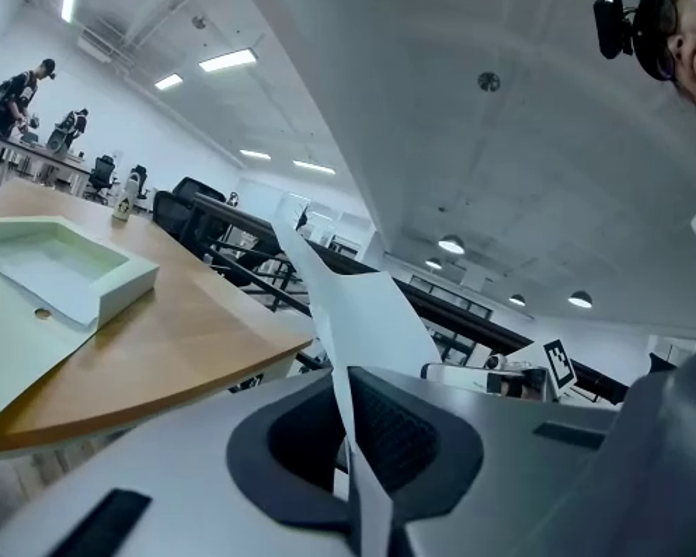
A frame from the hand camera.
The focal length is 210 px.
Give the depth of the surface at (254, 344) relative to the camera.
0.44 metres
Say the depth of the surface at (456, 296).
6.81 metres
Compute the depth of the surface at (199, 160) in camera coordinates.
4.87 metres
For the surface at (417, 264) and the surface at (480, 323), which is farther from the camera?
the surface at (417, 264)
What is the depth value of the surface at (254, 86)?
3.16 metres
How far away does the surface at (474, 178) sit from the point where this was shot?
3.60 metres
